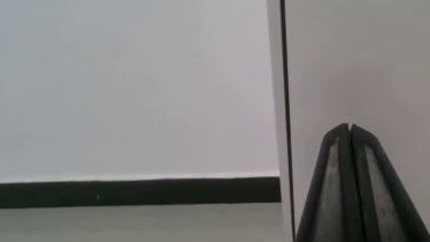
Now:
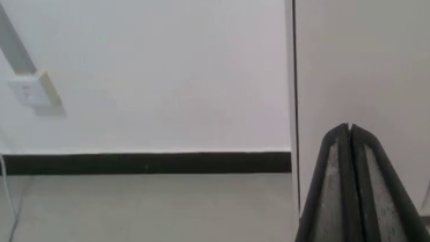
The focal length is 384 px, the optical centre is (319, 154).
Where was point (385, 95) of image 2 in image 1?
out of view
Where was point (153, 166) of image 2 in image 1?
[106, 196]
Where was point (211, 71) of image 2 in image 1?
[171, 73]
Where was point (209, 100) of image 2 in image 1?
[172, 112]
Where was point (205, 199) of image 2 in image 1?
out of view
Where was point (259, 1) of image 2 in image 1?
out of view
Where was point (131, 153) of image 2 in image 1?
[75, 181]
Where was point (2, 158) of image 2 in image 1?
out of view
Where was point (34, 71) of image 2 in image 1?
out of view
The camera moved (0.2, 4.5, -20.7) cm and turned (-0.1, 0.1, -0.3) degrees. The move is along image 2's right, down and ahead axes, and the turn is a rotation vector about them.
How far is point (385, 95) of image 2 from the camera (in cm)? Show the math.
In image 1: out of view, so can't triangulate
Estimated depth ~ 50.8 cm
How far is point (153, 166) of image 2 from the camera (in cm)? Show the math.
In image 1: (106, 196)
Lens distortion: small
With the camera's turn undone = (106, 196) rotated by (0.1, -0.1, 0.3) degrees = (105, 194)
Parallax in x = 105 - 153 = -48 px
Pixels from centre = 105 - 319 = -214 px
Depth = (focal length * move right - pixels from centre * move ahead) / parallax = (384 * 0.2 - (-214) * (-20.7)) / (-48) = (76.8 - 4429.8) / (-48) = -4353 / (-48) = 90.7 cm
